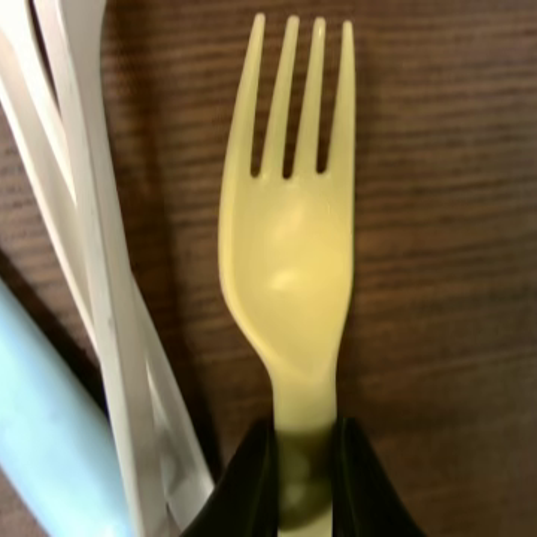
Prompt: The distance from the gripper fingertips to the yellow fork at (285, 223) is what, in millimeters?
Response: 43 millimeters

